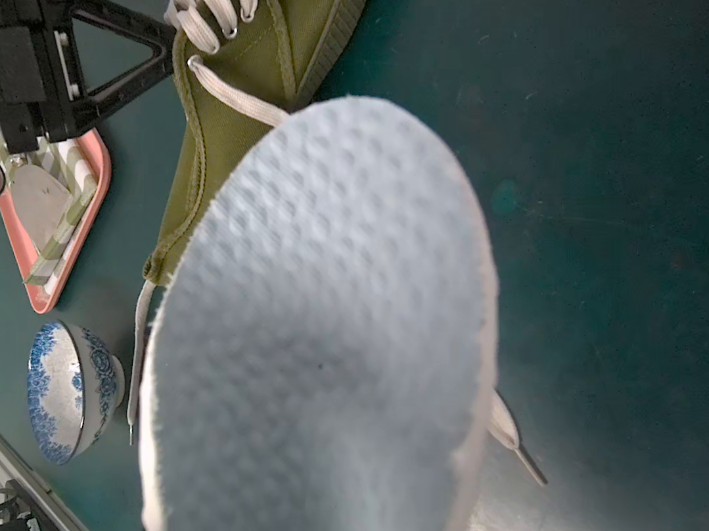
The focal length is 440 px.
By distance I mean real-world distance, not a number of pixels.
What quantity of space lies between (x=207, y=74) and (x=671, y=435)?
0.260m

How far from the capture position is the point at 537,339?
0.725 feet

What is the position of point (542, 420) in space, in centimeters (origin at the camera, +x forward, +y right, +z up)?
(21.7, 8.0, -6.5)

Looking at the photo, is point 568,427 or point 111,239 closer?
point 568,427

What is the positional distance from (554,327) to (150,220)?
0.313m

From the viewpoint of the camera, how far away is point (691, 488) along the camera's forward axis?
0.633ft

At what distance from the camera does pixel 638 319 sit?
0.206 m

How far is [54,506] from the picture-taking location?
431 millimetres

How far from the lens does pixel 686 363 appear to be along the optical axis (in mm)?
198

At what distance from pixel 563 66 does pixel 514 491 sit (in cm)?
17.9

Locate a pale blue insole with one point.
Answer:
(315,379)

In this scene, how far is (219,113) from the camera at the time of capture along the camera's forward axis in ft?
0.816

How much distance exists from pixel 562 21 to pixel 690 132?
2.71 inches

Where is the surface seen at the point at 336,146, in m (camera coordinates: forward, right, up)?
(0.080, -0.004, 0.020)

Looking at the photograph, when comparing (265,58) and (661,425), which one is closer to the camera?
(661,425)

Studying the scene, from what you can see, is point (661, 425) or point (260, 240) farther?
point (661, 425)

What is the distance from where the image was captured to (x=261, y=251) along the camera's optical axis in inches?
3.12

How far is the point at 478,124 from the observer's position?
0.241m
